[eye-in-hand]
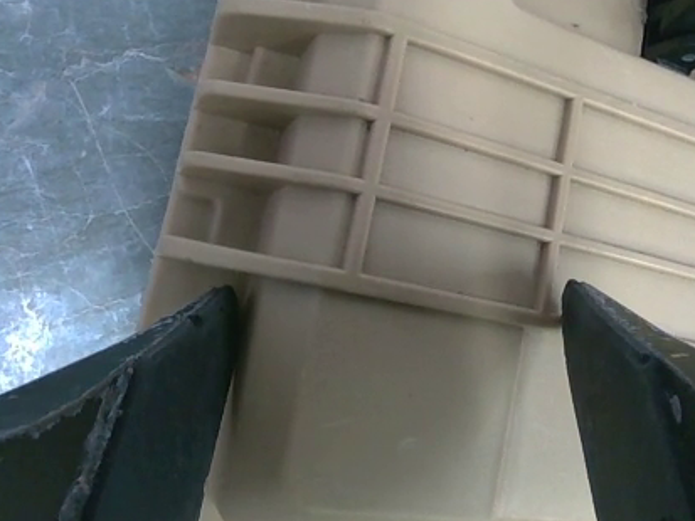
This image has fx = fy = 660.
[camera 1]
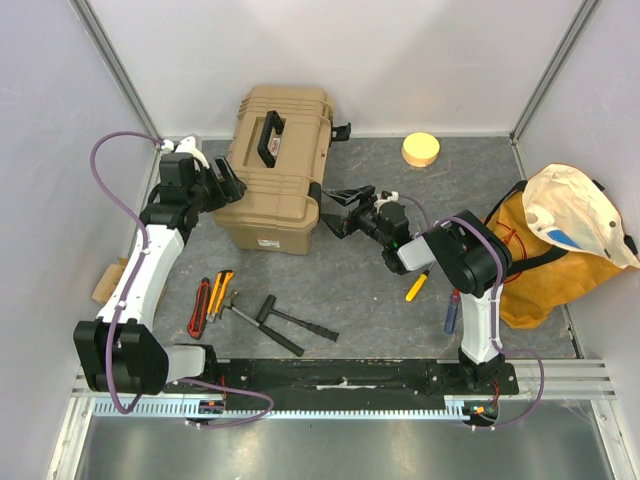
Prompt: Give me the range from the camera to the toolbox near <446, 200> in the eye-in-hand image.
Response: 144 millimetres

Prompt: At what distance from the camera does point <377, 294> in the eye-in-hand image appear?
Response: 140 millimetres

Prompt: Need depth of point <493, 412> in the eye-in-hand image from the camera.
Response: 151 millimetres

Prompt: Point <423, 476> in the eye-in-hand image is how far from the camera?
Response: 147 millimetres

